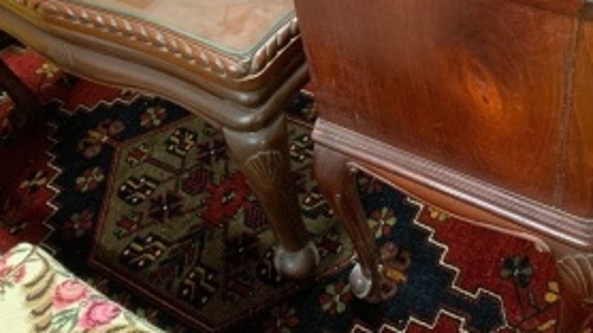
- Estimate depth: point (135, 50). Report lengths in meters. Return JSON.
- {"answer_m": 1.372}
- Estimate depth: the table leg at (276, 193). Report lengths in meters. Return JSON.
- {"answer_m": 1.356}
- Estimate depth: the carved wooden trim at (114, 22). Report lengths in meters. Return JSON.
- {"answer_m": 1.377}
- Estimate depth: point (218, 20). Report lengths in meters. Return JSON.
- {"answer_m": 1.354}
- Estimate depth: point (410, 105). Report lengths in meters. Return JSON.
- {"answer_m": 1.123}
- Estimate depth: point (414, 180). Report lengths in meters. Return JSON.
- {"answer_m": 1.168}
